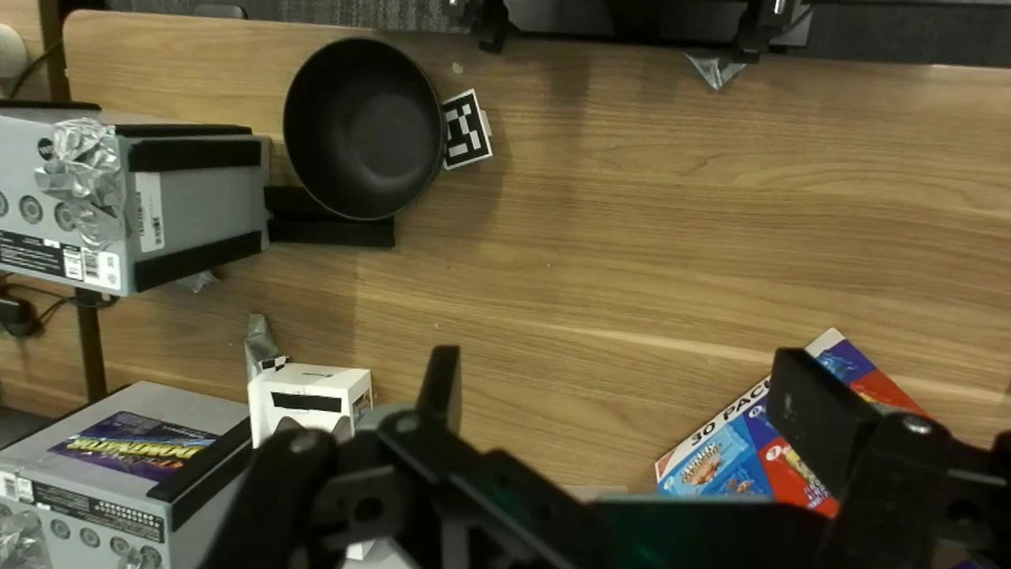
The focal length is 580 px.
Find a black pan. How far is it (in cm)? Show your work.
Location: (363, 109)
Edges: (301, 67), (423, 189)
Size in pixels = sqrt((423 - 301)**2 + (189 - 67)**2) = 173 px
Actual size ~ 17.0 cm
Distance = focal length * actual size / size in pixels = 580 * 17.0 / 173 = 57.0 cm
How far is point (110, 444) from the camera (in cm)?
64.1
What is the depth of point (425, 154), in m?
0.627
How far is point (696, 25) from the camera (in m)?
0.533
